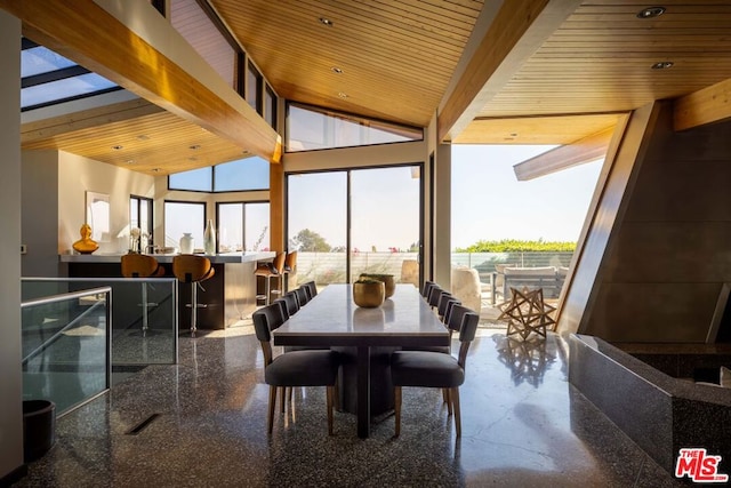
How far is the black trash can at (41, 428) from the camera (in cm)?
252.9
